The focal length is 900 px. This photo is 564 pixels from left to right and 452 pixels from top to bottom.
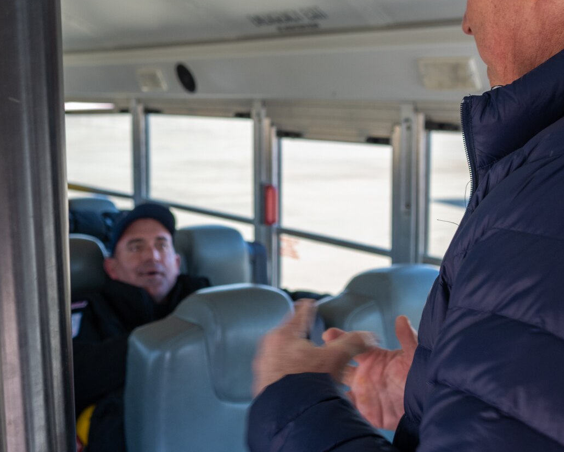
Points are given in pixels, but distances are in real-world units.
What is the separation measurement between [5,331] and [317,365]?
0.45 m

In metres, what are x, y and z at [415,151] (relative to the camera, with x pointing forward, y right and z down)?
(4.37, 0.63, -0.36)

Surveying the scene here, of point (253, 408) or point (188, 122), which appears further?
point (188, 122)

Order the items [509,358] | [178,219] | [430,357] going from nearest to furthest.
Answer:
[509,358], [430,357], [178,219]

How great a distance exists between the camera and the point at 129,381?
242cm

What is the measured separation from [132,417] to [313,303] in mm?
1223

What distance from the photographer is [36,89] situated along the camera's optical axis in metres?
0.86

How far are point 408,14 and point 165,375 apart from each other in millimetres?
2035

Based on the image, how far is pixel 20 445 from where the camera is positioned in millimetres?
890

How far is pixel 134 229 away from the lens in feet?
13.1

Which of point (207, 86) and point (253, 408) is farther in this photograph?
point (207, 86)

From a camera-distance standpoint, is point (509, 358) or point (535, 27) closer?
point (509, 358)

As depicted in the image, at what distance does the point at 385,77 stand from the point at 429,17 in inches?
20.3

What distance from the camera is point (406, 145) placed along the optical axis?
4.39 meters

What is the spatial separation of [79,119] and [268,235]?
2.75 m

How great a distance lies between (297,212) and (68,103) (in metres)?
2.92

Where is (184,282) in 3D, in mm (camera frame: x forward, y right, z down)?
(3984, -433, 251)

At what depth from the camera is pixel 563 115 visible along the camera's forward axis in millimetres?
1024

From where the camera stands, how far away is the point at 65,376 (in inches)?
36.4

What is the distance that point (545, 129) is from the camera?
3.23ft

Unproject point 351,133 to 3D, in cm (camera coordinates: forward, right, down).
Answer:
(473, 36, -48)

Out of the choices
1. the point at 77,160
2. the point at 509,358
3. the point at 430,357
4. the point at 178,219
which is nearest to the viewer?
the point at 509,358

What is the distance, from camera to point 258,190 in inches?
217
